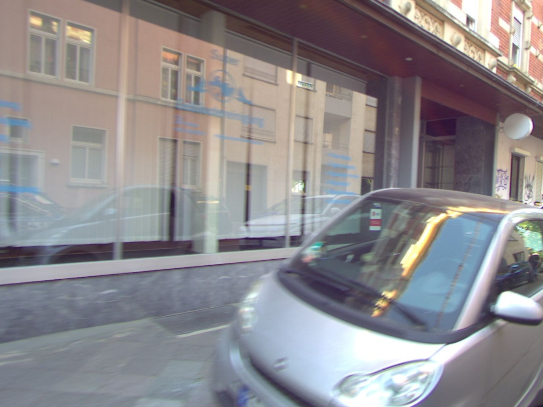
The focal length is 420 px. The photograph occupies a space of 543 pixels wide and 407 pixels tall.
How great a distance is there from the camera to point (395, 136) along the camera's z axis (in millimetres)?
7074

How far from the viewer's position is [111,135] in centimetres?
458

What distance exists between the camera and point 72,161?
177 inches

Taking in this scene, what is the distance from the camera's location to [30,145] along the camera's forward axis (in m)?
4.11

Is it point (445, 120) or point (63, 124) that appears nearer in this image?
point (63, 124)

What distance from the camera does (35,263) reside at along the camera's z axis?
4.17 metres

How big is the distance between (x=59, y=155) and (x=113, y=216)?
782mm

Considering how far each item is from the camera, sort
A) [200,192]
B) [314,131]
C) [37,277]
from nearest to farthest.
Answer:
1. [37,277]
2. [200,192]
3. [314,131]

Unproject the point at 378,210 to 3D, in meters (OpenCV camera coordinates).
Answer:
(0.74, 0.05, 2.82)

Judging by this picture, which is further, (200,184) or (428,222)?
(200,184)

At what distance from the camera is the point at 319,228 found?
9.67 ft

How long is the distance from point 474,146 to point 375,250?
24.5 ft

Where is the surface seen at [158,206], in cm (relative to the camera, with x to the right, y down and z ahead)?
(-129, 4, 507)

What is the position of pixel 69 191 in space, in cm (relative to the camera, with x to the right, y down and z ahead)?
(-201, -12, 447)

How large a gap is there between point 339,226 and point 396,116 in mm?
4754

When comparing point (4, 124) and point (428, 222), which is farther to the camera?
point (4, 124)

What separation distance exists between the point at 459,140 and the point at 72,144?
8.47 m

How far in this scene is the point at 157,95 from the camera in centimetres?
505

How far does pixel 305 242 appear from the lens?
290 cm

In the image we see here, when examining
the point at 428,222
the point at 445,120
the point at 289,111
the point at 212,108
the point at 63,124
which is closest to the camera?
the point at 428,222

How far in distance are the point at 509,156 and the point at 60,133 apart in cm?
1057

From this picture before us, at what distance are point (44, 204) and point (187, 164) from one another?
161 cm

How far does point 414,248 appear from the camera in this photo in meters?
3.48
